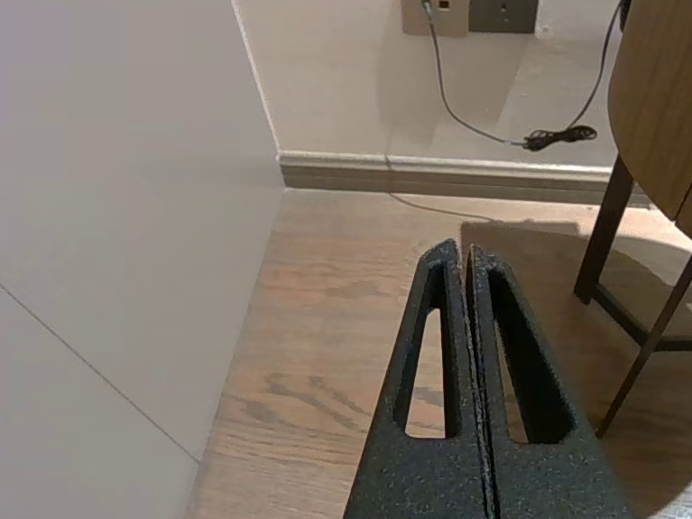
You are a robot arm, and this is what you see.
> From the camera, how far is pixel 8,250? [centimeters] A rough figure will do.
54 cm
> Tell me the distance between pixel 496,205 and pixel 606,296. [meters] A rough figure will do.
0.31 m
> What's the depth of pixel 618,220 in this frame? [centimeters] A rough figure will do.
83 cm
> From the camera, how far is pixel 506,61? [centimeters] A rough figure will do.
90 cm
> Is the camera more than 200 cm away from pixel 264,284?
no
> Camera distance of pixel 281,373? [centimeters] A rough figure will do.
98 cm
